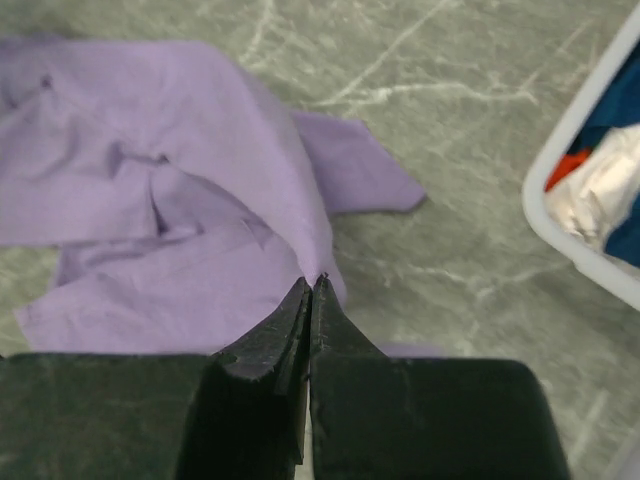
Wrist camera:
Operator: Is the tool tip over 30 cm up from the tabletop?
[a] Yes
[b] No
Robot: b
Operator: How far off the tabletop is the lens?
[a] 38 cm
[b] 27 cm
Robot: a
